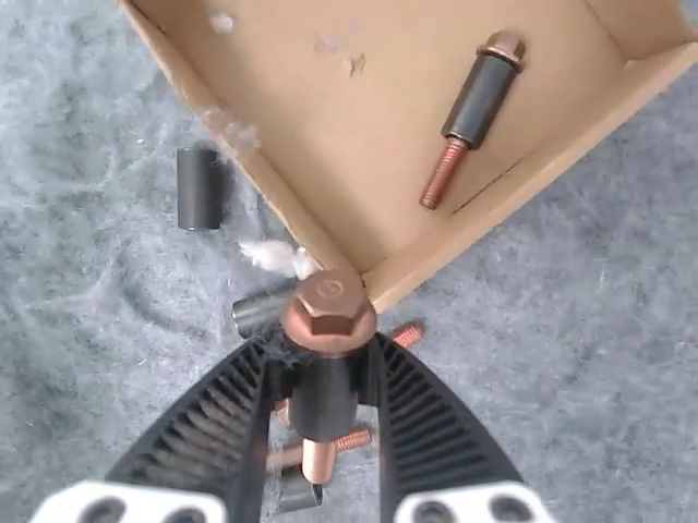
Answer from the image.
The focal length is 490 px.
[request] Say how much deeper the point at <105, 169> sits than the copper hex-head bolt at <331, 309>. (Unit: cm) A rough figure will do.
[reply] 12cm.
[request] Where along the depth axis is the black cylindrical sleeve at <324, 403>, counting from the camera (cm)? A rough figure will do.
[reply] 11cm.
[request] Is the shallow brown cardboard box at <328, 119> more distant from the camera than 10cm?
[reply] Yes.
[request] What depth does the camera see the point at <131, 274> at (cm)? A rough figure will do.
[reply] 22cm.
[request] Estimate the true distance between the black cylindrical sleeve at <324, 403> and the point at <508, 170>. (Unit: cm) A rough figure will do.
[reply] 15cm.
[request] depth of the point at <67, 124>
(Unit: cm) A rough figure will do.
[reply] 23cm.
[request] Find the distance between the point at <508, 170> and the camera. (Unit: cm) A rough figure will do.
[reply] 22cm.
